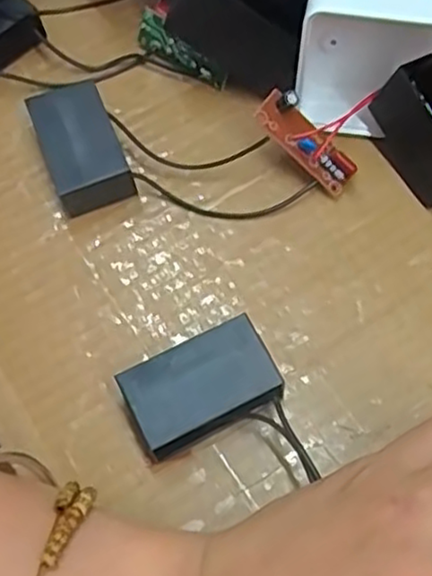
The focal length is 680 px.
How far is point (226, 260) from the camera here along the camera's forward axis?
0.26 metres

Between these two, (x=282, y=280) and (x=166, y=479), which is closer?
(x=166, y=479)

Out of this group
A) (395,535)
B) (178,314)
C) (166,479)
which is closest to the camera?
(395,535)

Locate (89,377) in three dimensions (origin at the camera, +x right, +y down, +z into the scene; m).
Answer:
(-0.043, 0.031, 0.239)

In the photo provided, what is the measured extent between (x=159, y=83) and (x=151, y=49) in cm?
1.6

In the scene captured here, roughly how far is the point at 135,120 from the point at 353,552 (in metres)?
0.20

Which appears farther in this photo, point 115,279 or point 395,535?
point 115,279

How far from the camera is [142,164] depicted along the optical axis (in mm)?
274

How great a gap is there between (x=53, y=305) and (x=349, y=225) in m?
0.11

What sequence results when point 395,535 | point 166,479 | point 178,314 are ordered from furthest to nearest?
point 178,314 → point 166,479 → point 395,535

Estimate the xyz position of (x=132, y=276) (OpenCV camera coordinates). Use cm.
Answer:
(-3.0, -0.4, 25.1)

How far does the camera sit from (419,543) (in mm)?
142

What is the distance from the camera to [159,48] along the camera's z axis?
0.29 metres

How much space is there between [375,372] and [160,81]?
0.15 meters

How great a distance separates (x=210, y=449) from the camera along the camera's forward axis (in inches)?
8.88

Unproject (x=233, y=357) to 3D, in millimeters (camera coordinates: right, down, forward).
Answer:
(6, 23, 222)

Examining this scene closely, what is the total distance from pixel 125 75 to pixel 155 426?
16.0 cm

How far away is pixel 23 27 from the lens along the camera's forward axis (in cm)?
28.8

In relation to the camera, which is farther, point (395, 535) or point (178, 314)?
point (178, 314)

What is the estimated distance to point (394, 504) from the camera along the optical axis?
15.1 cm

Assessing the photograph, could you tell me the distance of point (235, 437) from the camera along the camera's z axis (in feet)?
0.75

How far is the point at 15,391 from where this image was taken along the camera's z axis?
24.0 cm

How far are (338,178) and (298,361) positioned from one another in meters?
0.07
